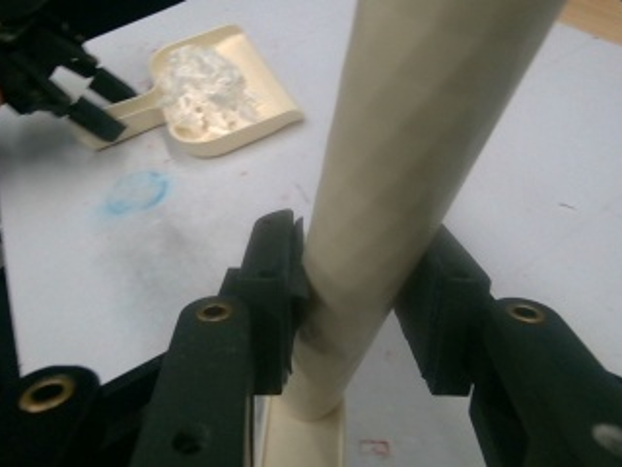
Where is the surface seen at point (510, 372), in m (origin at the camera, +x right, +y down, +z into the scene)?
(0.029, 0.020, 0.061)

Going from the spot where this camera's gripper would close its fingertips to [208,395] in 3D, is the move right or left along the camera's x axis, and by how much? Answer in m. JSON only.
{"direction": "left", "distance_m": 0.022}

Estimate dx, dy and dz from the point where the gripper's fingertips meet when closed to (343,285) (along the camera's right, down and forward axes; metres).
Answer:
(-0.002, 0.002, -0.026)

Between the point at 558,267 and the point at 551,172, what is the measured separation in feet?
0.25

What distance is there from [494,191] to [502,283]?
0.225ft

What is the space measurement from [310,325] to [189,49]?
0.38 m

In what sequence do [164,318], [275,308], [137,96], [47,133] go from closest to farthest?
[275,308] → [164,318] → [137,96] → [47,133]

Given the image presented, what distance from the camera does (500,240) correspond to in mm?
253

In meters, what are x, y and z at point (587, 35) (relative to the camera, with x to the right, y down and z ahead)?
(0.237, -0.169, 0.359)

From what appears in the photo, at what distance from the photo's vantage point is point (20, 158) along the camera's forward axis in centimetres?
38.0

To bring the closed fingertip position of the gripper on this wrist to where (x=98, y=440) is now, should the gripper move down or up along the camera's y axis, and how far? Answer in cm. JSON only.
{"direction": "down", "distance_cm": 2.0}

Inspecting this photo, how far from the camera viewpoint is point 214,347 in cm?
6.3

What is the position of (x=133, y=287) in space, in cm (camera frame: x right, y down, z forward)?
(-11.5, 3.5, 27.2)

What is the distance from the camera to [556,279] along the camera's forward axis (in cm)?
23.2

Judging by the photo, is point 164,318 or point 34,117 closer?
point 164,318

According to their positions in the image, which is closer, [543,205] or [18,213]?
[543,205]

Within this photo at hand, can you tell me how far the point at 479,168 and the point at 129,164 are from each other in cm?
27.3

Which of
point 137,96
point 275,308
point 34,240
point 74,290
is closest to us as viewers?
point 275,308

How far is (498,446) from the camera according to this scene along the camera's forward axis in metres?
0.07

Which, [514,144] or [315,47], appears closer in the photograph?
[514,144]

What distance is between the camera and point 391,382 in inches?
8.32

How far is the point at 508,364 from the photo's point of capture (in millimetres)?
62

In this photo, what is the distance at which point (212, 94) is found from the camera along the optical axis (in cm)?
34.9

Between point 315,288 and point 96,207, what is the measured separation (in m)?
0.29

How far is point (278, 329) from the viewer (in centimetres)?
7.9

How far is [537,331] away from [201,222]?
0.26 metres

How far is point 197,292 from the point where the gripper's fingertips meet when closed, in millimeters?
171
